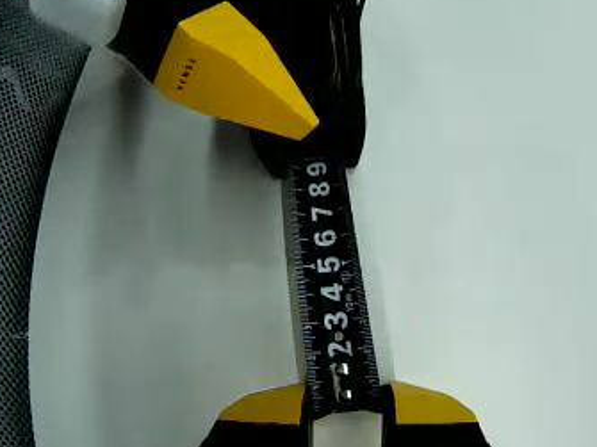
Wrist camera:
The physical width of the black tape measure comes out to 0.9 in.
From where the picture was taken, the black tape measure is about 4.3 in away.
